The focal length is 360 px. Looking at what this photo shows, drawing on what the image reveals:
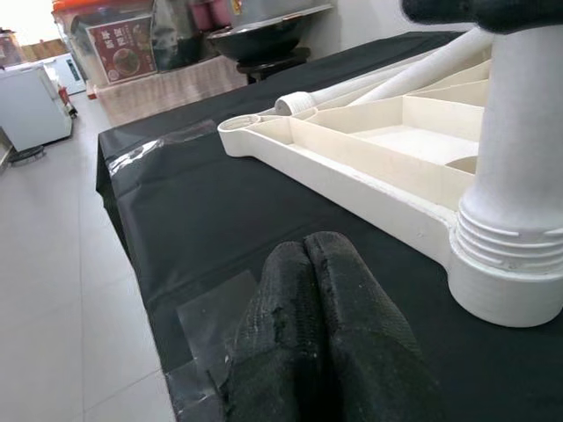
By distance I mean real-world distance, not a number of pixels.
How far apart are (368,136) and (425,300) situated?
242 millimetres

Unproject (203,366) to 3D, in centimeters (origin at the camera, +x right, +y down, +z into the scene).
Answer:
(-4.3, 8.2, 19.0)

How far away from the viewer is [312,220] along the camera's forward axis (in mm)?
276

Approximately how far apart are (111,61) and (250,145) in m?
0.90

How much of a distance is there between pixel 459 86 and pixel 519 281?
307 millimetres

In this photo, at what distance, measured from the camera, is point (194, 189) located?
14.39 inches

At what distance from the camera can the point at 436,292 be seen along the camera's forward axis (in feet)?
0.65

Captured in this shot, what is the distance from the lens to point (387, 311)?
6.6 cm

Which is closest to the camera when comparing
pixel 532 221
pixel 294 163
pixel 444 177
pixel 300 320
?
pixel 300 320

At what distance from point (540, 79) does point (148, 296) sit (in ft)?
0.80

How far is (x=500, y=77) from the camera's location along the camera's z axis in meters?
0.14

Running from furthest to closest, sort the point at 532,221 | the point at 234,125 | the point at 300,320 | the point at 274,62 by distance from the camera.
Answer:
the point at 274,62, the point at 234,125, the point at 532,221, the point at 300,320

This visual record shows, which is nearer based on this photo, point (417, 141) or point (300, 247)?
point (300, 247)

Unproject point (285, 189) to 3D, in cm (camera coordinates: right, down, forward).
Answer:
(0.1, -2.1, 32.6)

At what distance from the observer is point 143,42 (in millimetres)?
1062

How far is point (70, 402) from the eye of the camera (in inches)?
34.41

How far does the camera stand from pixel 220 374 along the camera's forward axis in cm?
18.4

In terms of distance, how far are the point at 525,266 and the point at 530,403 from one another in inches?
2.17

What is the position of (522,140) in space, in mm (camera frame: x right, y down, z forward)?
(93, -29, 139)

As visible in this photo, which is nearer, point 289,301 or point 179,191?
point 289,301

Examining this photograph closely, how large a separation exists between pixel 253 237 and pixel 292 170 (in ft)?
0.28

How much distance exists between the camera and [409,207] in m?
0.21

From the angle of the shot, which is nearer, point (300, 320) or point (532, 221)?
point (300, 320)
